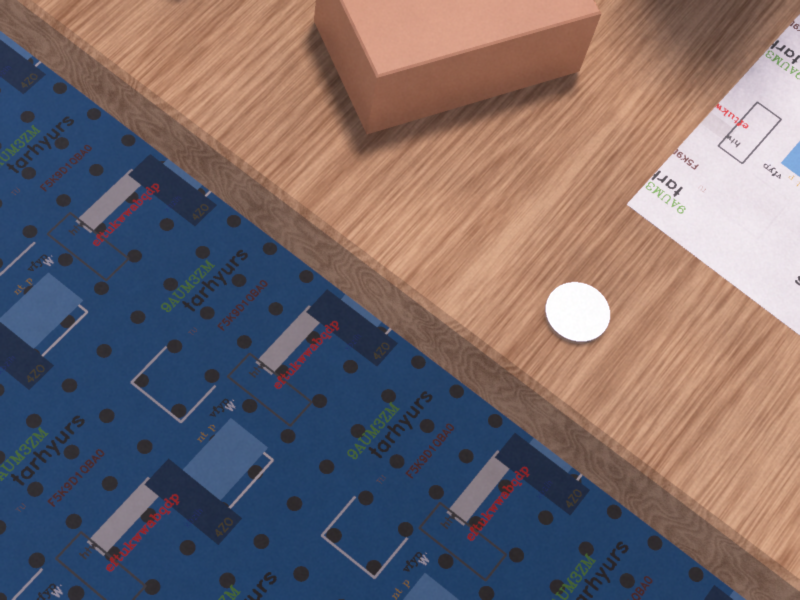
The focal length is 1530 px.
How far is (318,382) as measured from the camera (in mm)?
1273

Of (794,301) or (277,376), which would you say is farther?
(277,376)

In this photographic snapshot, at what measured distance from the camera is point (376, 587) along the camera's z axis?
1.202 m

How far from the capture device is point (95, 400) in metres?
1.244

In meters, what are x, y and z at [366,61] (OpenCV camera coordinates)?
(-0.009, -0.067, 0.432)

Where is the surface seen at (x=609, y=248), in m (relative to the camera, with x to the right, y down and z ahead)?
(0.061, -0.015, 0.447)

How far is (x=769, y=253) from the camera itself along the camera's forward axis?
45.3 centimetres

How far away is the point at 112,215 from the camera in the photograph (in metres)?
1.319

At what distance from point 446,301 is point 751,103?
0.121 meters

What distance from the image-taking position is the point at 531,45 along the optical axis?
0.447 metres

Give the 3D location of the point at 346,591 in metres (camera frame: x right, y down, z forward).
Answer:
(-0.042, 0.228, 1.198)

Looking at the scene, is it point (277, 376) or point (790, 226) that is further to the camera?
point (277, 376)

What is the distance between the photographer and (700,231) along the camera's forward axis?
453 mm

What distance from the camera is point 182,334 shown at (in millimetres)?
1278

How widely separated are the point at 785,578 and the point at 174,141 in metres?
0.217

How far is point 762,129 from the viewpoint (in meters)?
0.472

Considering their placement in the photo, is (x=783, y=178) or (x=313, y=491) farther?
(x=313, y=491)

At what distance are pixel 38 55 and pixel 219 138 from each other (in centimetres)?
7.7

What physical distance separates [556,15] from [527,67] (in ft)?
0.066

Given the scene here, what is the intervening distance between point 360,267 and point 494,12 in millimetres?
83

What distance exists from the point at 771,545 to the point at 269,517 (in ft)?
2.746
